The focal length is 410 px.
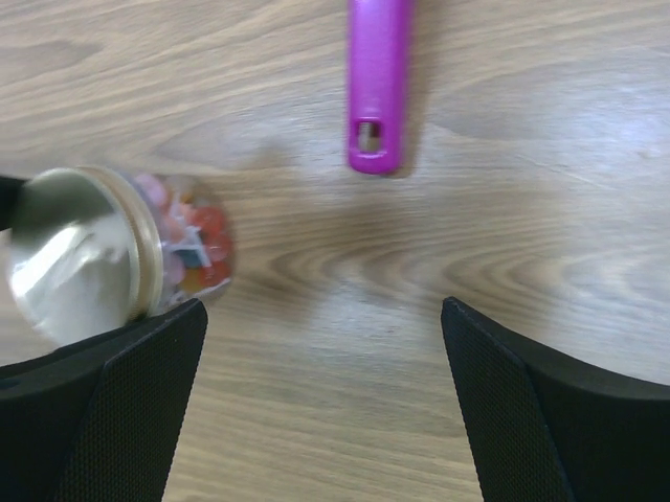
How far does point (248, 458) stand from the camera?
24.6 cm

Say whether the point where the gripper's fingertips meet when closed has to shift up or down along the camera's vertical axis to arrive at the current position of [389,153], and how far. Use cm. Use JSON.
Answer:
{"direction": "up", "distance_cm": 6.0}

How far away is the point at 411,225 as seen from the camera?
187 mm

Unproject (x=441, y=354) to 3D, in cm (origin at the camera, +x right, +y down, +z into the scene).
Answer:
(4.8, 4.7, 19.1)

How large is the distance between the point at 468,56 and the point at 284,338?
161mm

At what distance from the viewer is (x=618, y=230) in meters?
0.16

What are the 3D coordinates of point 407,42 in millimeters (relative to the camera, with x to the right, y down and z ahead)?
(26, -80, 154)

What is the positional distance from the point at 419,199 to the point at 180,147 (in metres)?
0.14

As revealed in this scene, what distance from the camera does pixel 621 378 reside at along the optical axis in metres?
0.08

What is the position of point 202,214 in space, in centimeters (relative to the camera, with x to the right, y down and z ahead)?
(-6.9, -1.9, 20.8)

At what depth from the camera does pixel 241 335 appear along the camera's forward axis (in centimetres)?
23.4

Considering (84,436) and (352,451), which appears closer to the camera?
(84,436)

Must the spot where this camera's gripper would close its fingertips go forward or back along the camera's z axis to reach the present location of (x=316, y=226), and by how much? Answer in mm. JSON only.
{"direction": "forward", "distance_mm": 57}

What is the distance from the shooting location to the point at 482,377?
0.11 metres

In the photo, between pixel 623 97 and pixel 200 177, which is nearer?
pixel 623 97

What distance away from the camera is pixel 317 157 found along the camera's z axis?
7.88 inches

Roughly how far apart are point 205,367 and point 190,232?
95 millimetres

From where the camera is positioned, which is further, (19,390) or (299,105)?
(299,105)

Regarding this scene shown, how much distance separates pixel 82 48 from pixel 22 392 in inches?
10.04

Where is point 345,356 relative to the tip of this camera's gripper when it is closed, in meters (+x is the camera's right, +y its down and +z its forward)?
(0.010, 0.033, 0.061)

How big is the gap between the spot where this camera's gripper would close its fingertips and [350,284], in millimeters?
56

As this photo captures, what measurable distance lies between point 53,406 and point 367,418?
0.539 feet

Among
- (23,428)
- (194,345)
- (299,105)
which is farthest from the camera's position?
(299,105)

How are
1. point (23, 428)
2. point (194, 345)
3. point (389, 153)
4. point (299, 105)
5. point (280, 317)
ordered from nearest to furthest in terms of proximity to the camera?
1. point (23, 428)
2. point (194, 345)
3. point (389, 153)
4. point (299, 105)
5. point (280, 317)

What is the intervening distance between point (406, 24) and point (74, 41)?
0.22m

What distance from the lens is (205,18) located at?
0.698 feet

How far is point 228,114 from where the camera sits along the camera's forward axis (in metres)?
0.22
